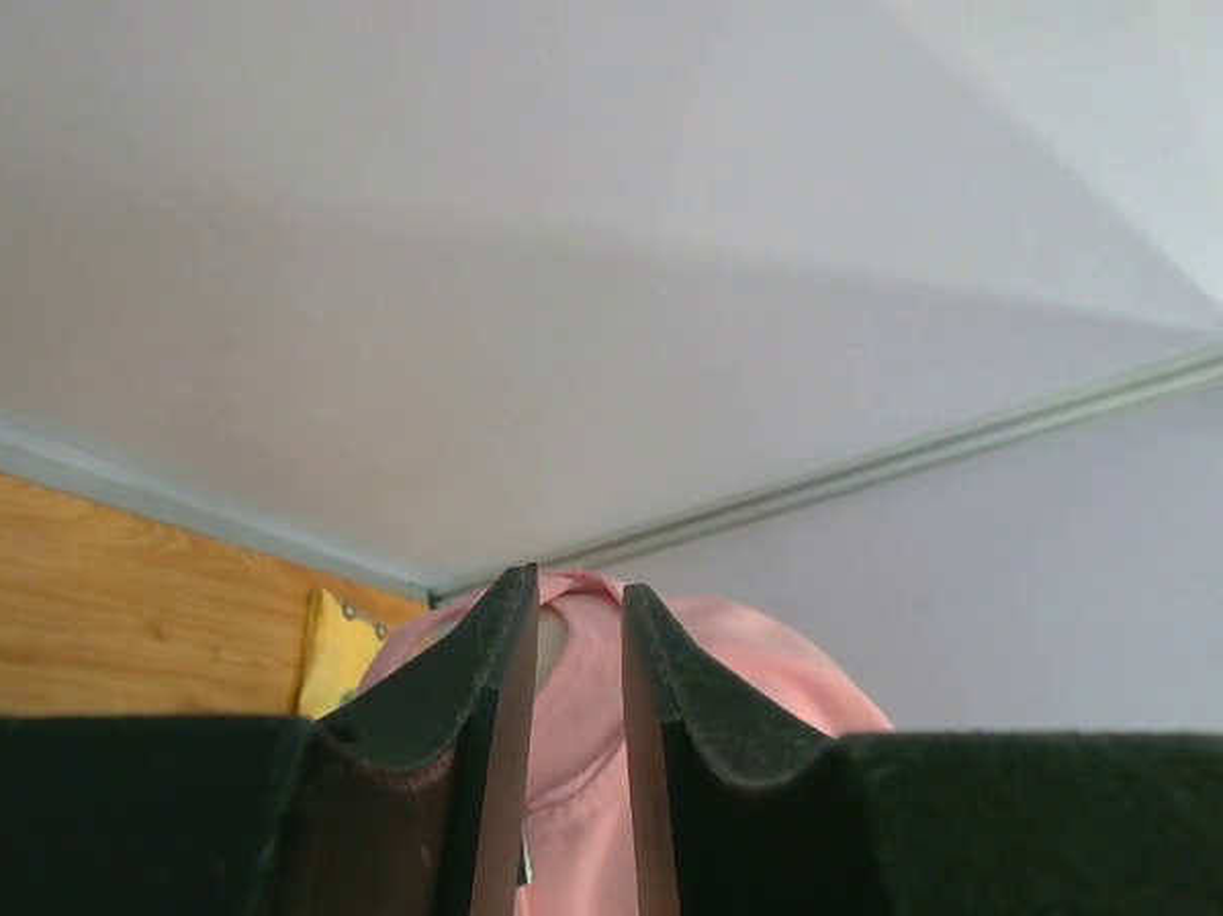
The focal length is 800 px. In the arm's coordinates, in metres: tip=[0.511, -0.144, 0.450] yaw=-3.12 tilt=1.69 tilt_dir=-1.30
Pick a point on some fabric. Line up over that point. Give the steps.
Fabric: pixel (579, 904)
Where the gripper would land: left of the picture
Gap right in the picture: about 0.094 m
Gap up in the picture: about -0.001 m
Picture right, in the arm's axes = (cos(yaw), sin(yaw)) = (cos(-3.12), sin(-3.12)) = (-1.000, -0.022)
Picture up, in the arm's axes = (-sin(yaw), cos(yaw)) = (0.022, -1.000)
Move = gap right * picture right + gap up * picture up = 0.094 * (-1.000, -0.022) + (-0.001) * (0.022, -1.000) = (-0.094, -0.001) m
Target = tip + move = (0.511, -0.144) + (-0.094, -0.001) = (0.417, -0.145) m
Length of the move = sqrt((-0.094)^2 + (-0.001)^2) = 0.094 m
Lined up to begin with (within 0.02 m)? 0.094 >= 0.02, so no
